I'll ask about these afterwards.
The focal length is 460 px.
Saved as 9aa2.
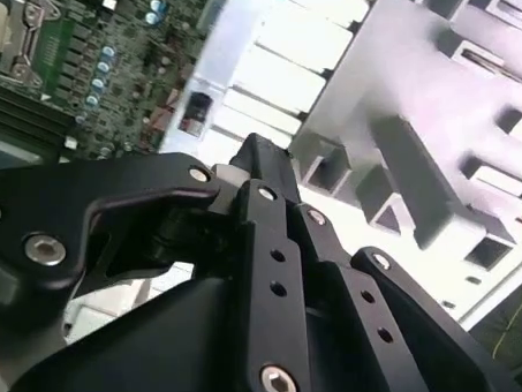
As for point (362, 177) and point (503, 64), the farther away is point (362, 177).
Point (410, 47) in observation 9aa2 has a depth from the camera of 34.1 cm.
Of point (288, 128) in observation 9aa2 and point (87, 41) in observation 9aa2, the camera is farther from point (288, 128) in observation 9aa2.
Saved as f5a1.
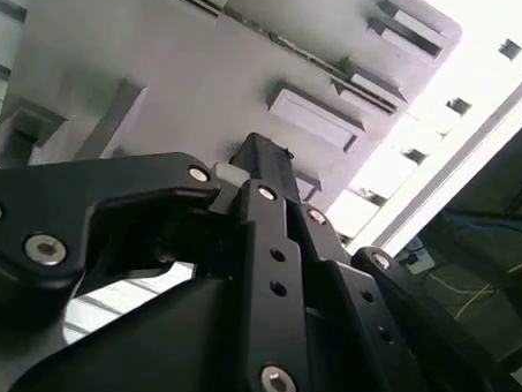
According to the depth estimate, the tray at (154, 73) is 26.0 cm from the camera.
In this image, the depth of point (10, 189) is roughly 7.9 cm.
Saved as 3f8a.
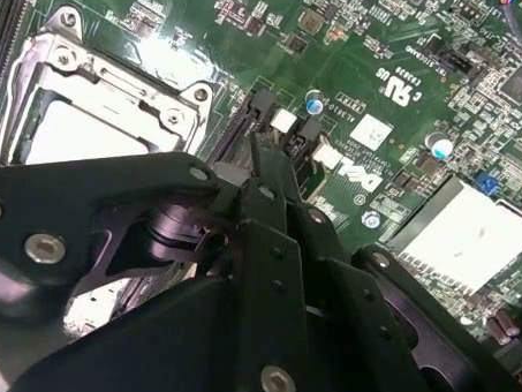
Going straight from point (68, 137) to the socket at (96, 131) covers 1.2 cm.
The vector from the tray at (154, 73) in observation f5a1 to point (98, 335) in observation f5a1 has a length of 21.6 cm.
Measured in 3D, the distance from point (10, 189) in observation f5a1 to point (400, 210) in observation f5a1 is 28.5 cm.
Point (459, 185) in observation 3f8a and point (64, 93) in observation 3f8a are 16.2 cm apart.
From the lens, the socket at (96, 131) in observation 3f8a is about 17.7 cm away.
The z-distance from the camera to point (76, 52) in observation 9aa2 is 32.1 cm.
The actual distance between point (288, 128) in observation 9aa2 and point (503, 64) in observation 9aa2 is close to 16.8 cm.
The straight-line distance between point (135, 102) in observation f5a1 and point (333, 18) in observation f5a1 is 11.9 cm.
